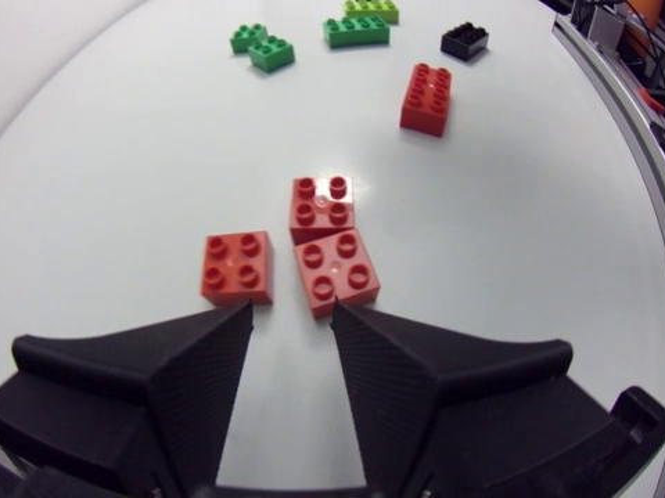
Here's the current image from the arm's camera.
1. Which has the larger distance to the camera, the spot at (488,26) or the spot at (244,154)?
the spot at (488,26)
2. Not the pixel distance, the real one: how far is the spot at (463,310) from the table near (69,165), in centimeters? Roughly is fine.
about 33 centimetres
3. What distance is the table near (69,165) from the camera at, in centimeters? Roughly is fine.
about 21 centimetres
4. What's the length of the vector from the spot at (488,26) to the spot at (76,184), in centimeters? Roughly is fine.
about 50 centimetres
5. How far does the camera sit from the spot at (288,414), in centimeters? Roughly is fine.
about 13 centimetres
6. Which object has the greater depth, the spot at (463,310) or the spot at (76,184)?
the spot at (76,184)
